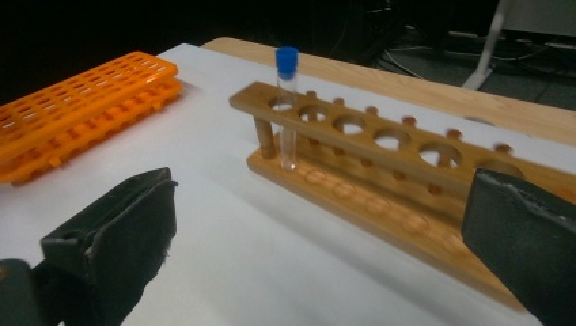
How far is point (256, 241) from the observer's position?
24.3 centimetres

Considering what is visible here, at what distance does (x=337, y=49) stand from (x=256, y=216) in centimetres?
150.1

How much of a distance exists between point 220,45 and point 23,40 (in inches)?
23.68

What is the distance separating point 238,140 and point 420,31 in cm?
176.9

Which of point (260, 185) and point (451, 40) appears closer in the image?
point (260, 185)

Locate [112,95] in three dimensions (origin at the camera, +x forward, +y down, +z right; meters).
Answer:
(0.367, -0.084, -0.219)

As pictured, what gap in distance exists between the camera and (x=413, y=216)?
0.734 feet

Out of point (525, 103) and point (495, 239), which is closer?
point (495, 239)

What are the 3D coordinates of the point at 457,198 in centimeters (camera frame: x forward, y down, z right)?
(23.0, 2.9, 13.3)

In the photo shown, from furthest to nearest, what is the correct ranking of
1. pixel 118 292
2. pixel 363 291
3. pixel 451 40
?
pixel 451 40
pixel 363 291
pixel 118 292

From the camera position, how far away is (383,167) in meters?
0.264

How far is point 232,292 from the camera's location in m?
0.214

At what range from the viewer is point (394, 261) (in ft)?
0.706

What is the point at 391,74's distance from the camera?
451 mm

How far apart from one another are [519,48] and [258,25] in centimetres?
144.9

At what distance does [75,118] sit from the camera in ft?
1.118

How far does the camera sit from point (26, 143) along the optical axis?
31.5 centimetres
